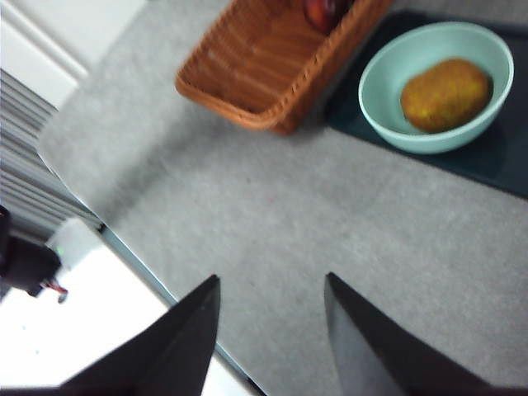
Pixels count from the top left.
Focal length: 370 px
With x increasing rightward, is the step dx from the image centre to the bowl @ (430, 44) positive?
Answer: Yes.
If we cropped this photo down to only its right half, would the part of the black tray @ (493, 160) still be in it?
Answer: Yes.
